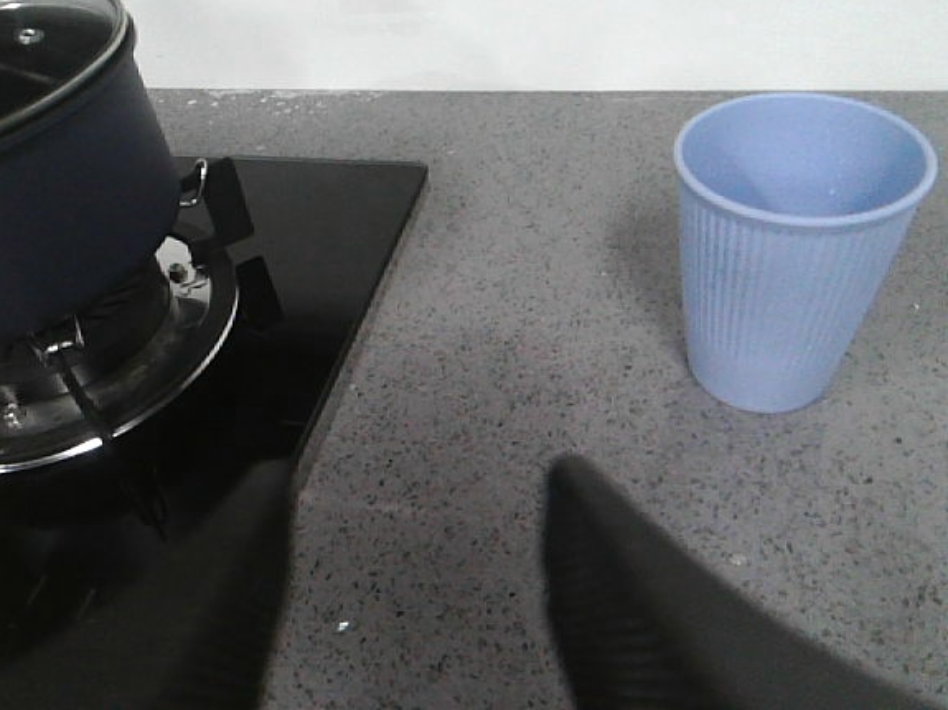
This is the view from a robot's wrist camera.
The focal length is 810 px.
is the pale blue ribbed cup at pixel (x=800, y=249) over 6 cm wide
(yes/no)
Yes.

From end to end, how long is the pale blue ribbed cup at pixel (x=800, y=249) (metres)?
around 0.119 m

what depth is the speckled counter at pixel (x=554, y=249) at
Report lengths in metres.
Estimated at 0.428 m.

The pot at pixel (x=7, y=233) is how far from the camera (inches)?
Estimated at 11.4 in.

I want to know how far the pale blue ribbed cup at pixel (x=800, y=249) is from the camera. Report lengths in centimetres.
I'd estimate 25.7 cm.

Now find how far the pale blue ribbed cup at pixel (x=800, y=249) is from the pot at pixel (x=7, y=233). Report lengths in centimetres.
They're about 26.8 cm apart.

